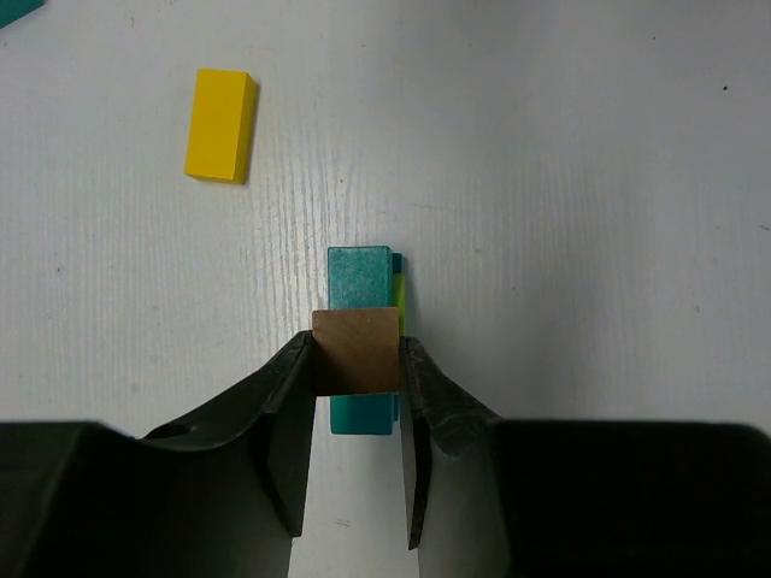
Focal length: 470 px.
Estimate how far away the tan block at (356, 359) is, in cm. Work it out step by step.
True size ≈ 2.5 cm
Opposite edges: (353, 308), (359, 394)
Apparent size = √((359 − 353)² + (394 − 308)²) = 86 px
Distance = focal length × true size ÷ apparent size = 470 × 2.5 ÷ 86 = 13.7 cm
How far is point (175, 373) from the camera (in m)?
0.231
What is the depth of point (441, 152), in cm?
22.0
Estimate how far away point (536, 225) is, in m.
0.217
